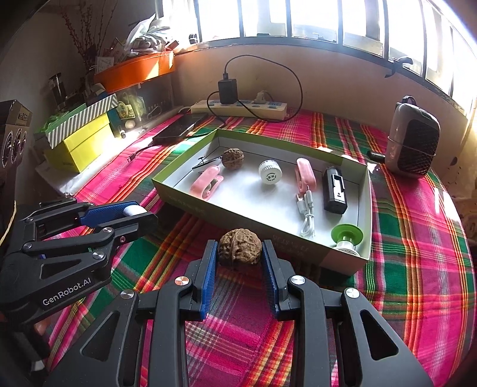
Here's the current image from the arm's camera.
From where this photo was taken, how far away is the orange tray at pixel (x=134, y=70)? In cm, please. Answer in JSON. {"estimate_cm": 33.9}
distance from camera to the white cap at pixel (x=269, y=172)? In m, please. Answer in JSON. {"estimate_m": 0.219}
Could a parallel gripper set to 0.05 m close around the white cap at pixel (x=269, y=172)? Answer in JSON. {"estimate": true}
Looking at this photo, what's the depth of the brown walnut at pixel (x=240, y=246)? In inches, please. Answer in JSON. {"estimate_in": 4.2}
